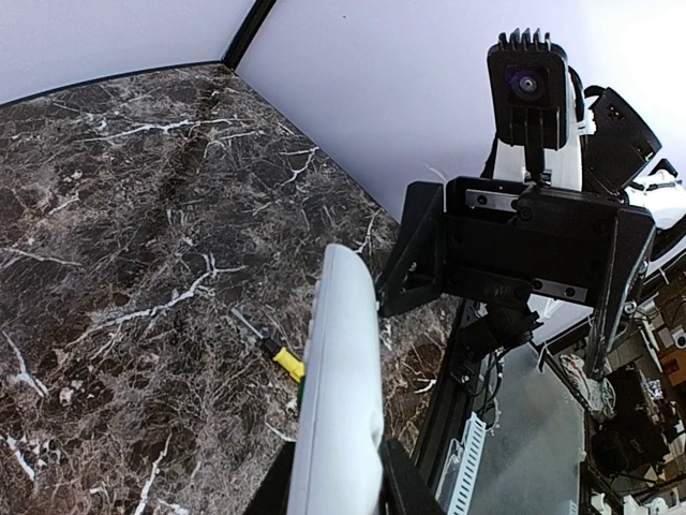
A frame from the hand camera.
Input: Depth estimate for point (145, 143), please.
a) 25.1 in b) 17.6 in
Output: b
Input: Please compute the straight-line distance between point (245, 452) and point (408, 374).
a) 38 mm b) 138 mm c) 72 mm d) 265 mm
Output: d
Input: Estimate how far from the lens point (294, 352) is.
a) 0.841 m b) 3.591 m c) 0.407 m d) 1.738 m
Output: c
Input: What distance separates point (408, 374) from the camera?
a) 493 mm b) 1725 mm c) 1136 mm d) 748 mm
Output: a
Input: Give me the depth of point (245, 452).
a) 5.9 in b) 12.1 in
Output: b
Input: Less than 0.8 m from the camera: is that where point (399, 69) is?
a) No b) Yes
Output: b
